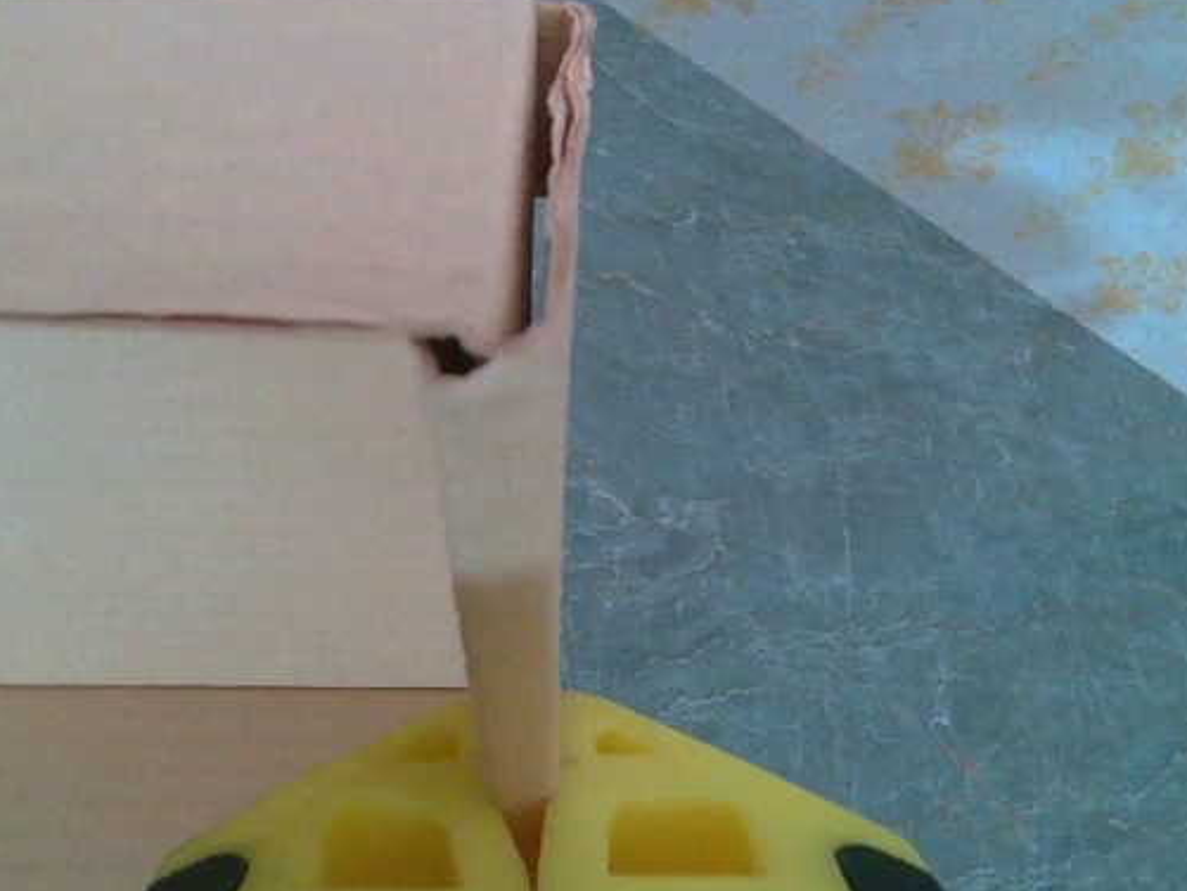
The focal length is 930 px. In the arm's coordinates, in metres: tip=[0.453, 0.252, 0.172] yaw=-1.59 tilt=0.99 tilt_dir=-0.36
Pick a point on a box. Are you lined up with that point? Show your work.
Box: at (145, 145)
Where the gripper would land if lowered vertically: (233, 799)
Offset right in the picture: about -0.047 m
Offset up in the picture: about 0.032 m
Picture right, in the arm's axes = (cos(yaw), sin(yaw)) = (cos(-1.59), sin(-1.59)) = (-0.019, -1.000)
Picture up, in the arm's axes = (-sin(yaw), cos(yaw)) = (1.000, -0.019)
Move = offset right * picture right + offset up * picture up = -0.047 * (-0.019, -1.000) + 0.032 * (1.000, -0.019) = (0.033, 0.046) m
Target = tip + move = (0.453, 0.252) + (0.033, 0.046) = (0.486, 0.298) m
Length of the move = sqrt(0.033^2 + 0.046^2) = 0.057 m
Lined up (within 0.02 m)? 0.057 >= 0.02, so no
